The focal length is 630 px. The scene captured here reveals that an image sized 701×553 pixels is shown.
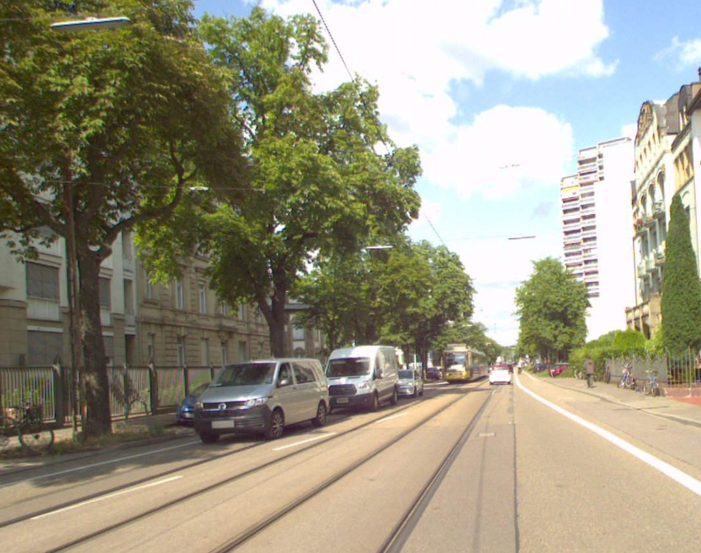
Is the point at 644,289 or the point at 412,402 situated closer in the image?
the point at 412,402

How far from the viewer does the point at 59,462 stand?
1418 centimetres

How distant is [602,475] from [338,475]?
3.65m

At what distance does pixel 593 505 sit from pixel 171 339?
1428 inches

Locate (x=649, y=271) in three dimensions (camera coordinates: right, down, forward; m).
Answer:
(23.45, -0.42, 46.87)

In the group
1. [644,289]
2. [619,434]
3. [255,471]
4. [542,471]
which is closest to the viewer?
[542,471]

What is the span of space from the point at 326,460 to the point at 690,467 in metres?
5.74

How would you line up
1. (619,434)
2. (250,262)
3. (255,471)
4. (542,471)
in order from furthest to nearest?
(250,262) → (619,434) → (255,471) → (542,471)

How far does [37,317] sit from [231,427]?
1913cm

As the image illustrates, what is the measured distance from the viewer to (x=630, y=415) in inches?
622

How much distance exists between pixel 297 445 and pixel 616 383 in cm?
2385

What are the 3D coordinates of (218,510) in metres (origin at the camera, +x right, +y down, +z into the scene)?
(-1.44, 2.60, 7.11)

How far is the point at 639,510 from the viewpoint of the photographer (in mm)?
5777

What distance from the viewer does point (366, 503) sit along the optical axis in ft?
22.5

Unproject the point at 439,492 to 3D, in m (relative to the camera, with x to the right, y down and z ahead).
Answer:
(1.07, 2.51, 7.14)

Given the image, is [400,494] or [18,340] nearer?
[400,494]

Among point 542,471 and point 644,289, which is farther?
point 644,289

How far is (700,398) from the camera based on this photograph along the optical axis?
18839 millimetres

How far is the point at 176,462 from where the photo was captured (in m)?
11.8

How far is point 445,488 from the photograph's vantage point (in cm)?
738

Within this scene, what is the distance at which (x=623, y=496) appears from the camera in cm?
645

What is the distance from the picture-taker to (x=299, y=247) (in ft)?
84.3

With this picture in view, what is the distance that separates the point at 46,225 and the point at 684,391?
19.9 metres
